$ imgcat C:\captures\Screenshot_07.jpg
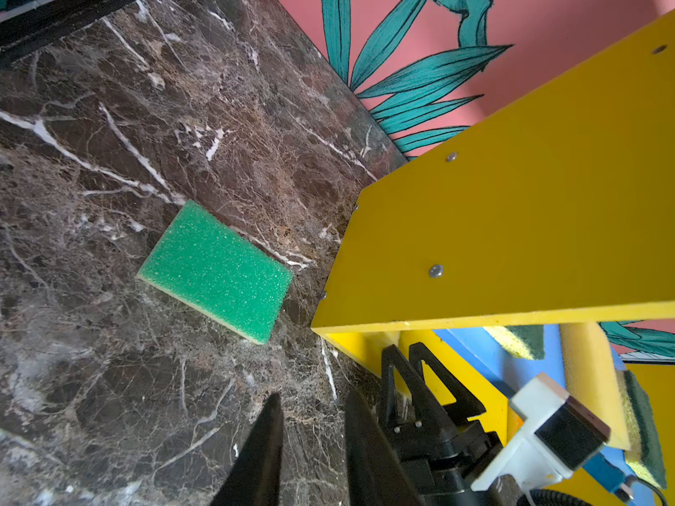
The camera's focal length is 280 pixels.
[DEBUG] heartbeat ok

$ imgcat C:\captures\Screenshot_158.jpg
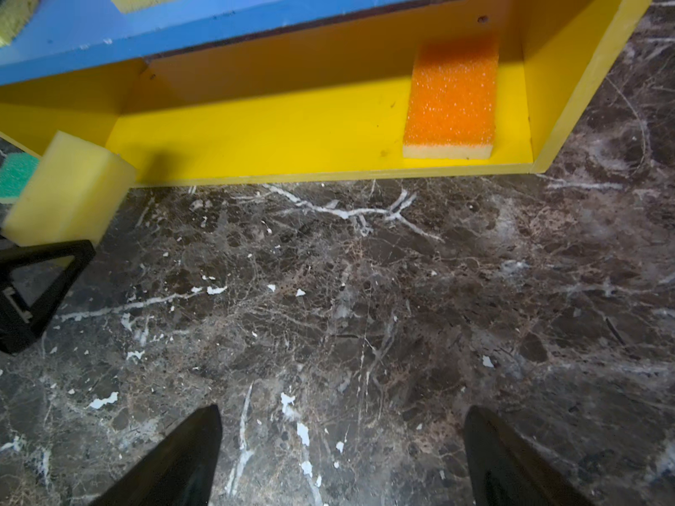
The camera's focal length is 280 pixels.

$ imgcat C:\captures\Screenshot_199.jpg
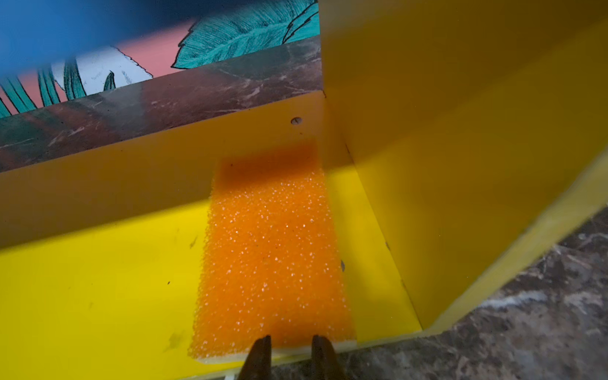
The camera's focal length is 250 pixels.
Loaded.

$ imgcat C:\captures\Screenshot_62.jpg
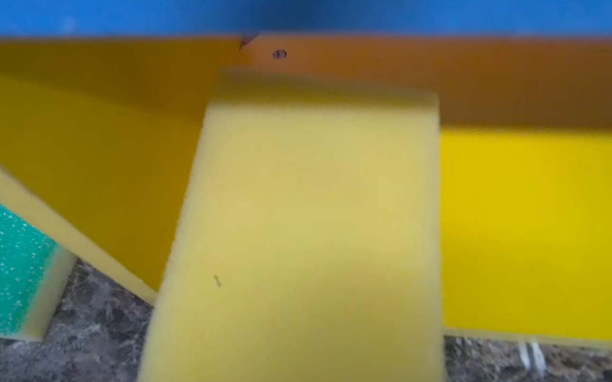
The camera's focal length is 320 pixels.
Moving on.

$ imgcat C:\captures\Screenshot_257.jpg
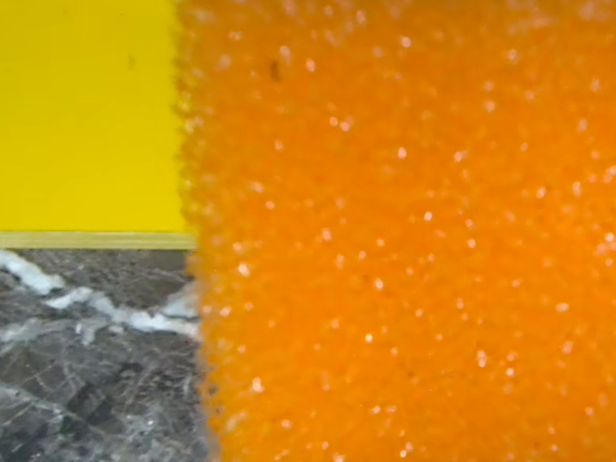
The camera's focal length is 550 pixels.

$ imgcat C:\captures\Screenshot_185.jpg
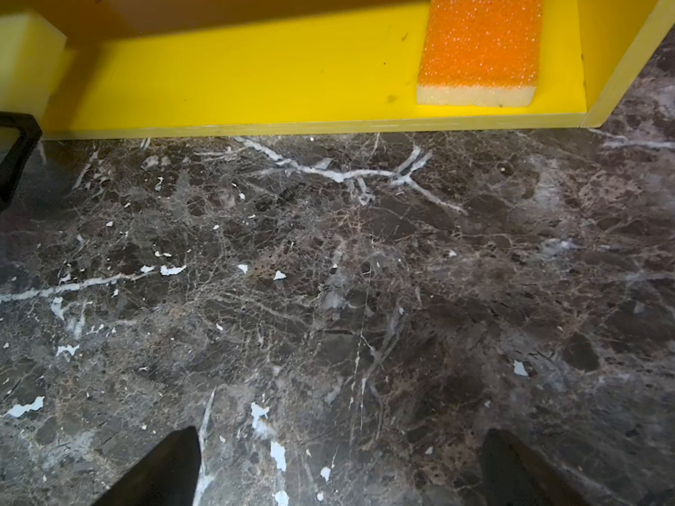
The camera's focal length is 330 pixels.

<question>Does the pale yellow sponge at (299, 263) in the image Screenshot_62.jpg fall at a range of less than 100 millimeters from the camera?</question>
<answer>yes</answer>
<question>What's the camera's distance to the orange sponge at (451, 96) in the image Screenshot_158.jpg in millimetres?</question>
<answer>Looks like 239 millimeters.</answer>
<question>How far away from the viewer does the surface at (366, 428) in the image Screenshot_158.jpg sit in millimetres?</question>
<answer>About 195 millimeters.</answer>
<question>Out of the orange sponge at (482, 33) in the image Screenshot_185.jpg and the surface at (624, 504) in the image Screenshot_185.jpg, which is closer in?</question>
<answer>The closer one is the surface at (624, 504) in the image Screenshot_185.jpg.</answer>
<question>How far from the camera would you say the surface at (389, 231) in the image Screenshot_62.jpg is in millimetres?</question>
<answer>Close to 83 millimeters.</answer>
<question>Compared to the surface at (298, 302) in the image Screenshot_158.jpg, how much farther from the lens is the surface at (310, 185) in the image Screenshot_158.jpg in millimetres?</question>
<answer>About 42 millimeters.</answer>
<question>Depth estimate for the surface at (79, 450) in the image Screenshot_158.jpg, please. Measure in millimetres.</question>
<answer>244 millimeters, roughly.</answer>
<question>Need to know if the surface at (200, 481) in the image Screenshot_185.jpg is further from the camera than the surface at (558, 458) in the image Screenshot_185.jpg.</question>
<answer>yes</answer>
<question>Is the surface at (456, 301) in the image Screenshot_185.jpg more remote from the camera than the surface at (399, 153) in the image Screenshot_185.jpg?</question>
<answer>no</answer>
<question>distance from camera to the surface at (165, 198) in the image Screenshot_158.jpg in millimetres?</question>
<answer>Around 333 millimeters.</answer>
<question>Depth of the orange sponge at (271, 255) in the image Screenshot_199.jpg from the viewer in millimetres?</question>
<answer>I'd say 137 millimeters.</answer>
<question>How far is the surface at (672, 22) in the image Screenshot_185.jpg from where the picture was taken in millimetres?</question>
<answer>Around 147 millimeters.</answer>
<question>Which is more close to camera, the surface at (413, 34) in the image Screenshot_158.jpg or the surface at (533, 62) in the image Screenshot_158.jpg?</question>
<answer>The surface at (533, 62) in the image Screenshot_158.jpg is in front.</answer>
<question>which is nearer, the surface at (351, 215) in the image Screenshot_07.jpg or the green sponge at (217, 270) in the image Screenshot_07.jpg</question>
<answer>That's the green sponge at (217, 270) in the image Screenshot_07.jpg.</answer>
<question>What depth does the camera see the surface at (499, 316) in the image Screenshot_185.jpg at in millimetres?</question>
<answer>Close to 182 millimeters.</answer>
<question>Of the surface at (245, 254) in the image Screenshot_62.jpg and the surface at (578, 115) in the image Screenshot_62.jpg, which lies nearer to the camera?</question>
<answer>The surface at (245, 254) in the image Screenshot_62.jpg is in front.</answer>
